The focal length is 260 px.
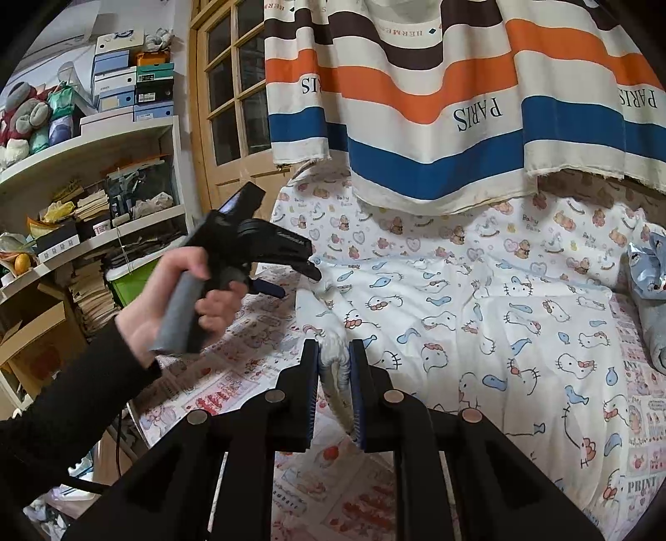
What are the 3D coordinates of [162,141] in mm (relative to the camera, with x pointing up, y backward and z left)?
(715, -950, 880)

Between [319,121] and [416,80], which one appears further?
[319,121]

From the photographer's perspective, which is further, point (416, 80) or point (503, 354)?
point (416, 80)

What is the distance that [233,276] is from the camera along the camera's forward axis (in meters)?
0.234

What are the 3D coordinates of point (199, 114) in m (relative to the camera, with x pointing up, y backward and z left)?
(0.848, -0.967, 0.687)

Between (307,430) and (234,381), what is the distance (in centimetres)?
19.8

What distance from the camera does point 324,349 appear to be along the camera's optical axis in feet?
0.407

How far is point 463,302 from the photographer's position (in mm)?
286

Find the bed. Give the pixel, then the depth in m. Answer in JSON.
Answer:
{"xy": [233, 391], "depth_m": 0.218}

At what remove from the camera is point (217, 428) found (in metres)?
0.064

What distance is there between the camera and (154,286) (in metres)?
0.179

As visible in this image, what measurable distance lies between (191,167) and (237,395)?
1.260 meters

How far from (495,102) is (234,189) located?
104.6 cm

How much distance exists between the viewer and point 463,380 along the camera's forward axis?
0.586 feet

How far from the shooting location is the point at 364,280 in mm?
401

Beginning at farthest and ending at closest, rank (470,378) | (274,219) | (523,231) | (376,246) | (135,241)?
(135,241) → (274,219) → (376,246) → (523,231) → (470,378)

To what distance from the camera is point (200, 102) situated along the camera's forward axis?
0.933 metres

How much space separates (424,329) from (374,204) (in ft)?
0.844
